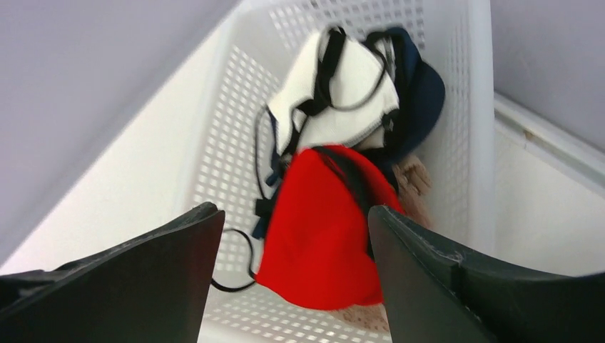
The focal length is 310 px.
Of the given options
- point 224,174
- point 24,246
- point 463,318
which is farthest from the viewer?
point 24,246

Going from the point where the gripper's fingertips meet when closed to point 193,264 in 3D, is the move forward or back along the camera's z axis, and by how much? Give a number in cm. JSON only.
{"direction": "back", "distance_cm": 3.7}

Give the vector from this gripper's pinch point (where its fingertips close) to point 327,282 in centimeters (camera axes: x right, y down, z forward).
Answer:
(2.3, 6.4, 7.9)

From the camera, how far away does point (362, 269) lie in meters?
0.22

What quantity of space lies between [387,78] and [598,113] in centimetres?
18.8

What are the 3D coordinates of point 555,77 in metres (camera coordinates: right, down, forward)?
(0.231, -0.085, 0.277)

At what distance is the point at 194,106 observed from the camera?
0.49 metres

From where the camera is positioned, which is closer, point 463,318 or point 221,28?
point 463,318

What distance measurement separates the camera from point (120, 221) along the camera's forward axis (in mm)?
482

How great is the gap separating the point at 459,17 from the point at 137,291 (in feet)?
0.99

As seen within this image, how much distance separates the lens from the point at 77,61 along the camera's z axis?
46.8 centimetres

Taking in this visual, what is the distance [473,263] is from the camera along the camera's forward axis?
0.07 metres

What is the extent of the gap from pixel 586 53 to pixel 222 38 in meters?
0.33

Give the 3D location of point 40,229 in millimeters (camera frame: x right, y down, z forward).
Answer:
(-482, 107, 566)

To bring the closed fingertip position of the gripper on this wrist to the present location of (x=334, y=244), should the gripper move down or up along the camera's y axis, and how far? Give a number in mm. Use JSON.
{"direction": "down", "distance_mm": 35}

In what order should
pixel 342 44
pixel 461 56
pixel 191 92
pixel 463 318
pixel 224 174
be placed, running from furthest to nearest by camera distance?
pixel 191 92 > pixel 224 174 > pixel 342 44 > pixel 461 56 > pixel 463 318

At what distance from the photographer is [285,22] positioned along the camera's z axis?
345mm

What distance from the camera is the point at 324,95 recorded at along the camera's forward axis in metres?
0.29

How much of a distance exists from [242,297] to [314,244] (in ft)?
0.39

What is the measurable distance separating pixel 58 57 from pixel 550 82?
2.024 ft

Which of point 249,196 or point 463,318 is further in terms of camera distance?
point 249,196

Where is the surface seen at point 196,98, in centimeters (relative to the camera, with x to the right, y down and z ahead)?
(-16.7, -11.6, 49.9)

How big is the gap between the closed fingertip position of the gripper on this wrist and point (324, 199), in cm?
8.7

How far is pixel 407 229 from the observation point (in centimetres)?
10.4

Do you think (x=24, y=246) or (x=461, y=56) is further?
(x=24, y=246)

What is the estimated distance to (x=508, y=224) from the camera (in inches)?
10.72

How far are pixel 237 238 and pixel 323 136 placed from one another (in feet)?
0.47
